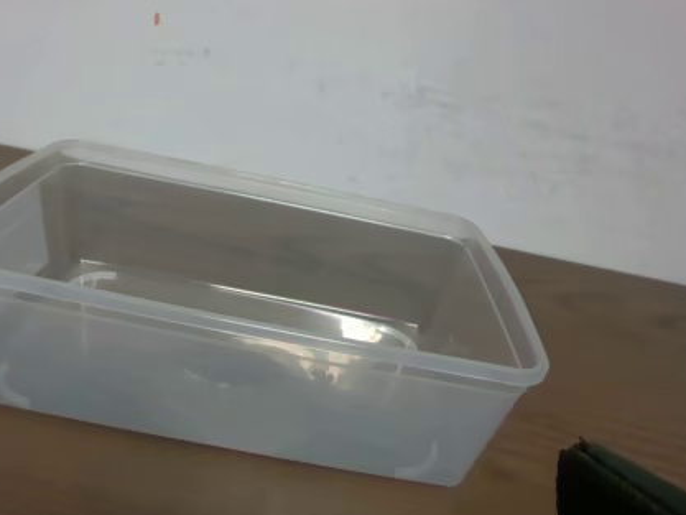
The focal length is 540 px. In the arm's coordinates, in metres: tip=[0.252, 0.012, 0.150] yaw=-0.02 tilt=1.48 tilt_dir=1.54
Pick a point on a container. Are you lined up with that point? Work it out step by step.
Container: at (208, 351)
Going straight down, the gripper lands: below the image
Error right in the image: about -0.024 m
Error up in the image: about 0.141 m
Image right, in the arm's axes = (cos(yaw), sin(yaw)) = (cos(-0.02), sin(-0.02)) = (1.000, -0.020)
Image up, in the arm's axes = (-sin(yaw), cos(yaw)) = (0.020, 1.000)
Move = error right * image right + error up * image up = -0.024 * (1.000, -0.020) + 0.141 * (0.020, 1.000) = (-0.021, 0.141) m
Target = tip + move = (0.252, 0.012) + (-0.021, 0.141) = (0.231, 0.153) m
Distance to move = sqrt((-0.021)^2 + 0.141^2) = 0.143 m
Lined up (within 0.02 m)? 0.143 >= 0.02, so no
